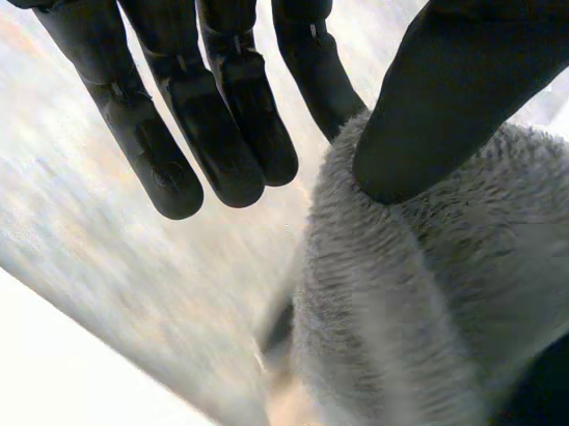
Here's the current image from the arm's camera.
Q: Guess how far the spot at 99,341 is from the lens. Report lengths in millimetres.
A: Estimated at 483 mm.
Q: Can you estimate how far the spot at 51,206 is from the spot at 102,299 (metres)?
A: Straight line: 0.125 m.
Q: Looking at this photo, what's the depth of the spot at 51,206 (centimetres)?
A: Looks like 48.0 cm.
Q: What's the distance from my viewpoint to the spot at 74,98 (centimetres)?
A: That's 47.6 cm.
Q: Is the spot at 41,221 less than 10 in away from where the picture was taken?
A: No.
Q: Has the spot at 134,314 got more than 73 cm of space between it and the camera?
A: No.
